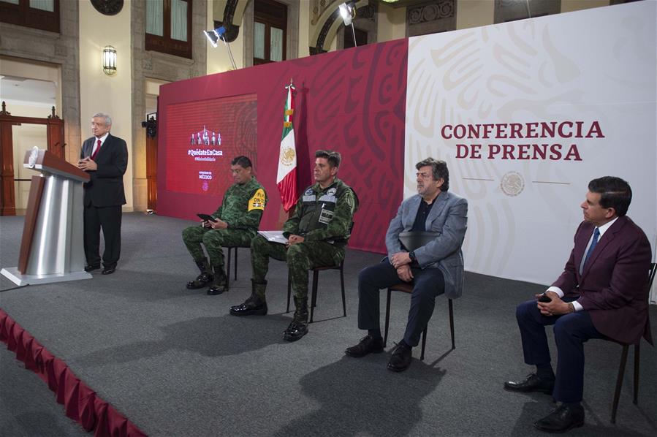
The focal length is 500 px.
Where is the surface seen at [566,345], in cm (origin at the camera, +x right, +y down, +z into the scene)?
(95, 50, 197)

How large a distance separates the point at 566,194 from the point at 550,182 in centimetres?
17

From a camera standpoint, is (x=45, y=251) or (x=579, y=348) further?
(x=45, y=251)

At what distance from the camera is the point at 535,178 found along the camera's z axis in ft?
15.0

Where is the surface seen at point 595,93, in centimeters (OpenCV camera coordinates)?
(228, -106, 424)

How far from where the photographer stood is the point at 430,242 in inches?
105

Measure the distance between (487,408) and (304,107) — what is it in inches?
204

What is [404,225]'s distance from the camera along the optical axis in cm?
285

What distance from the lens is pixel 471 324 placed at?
3.32 metres

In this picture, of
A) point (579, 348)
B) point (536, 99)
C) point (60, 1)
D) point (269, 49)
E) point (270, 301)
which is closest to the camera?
point (579, 348)

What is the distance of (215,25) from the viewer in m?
11.1

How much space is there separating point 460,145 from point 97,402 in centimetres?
413

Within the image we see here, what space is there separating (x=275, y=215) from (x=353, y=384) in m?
4.97

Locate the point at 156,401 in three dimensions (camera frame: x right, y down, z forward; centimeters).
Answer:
(-73, 78, 210)

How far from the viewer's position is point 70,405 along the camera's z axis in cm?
204

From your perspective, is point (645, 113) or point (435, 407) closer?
point (435, 407)

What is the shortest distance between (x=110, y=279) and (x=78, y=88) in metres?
6.38

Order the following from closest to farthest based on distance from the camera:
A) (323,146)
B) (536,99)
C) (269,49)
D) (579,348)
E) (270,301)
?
(579,348)
(270,301)
(536,99)
(323,146)
(269,49)

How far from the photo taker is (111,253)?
4516 millimetres

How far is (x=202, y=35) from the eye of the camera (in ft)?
35.3

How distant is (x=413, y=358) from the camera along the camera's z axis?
8.86ft

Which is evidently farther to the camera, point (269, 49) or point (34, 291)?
point (269, 49)

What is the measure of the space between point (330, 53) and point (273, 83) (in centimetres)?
109
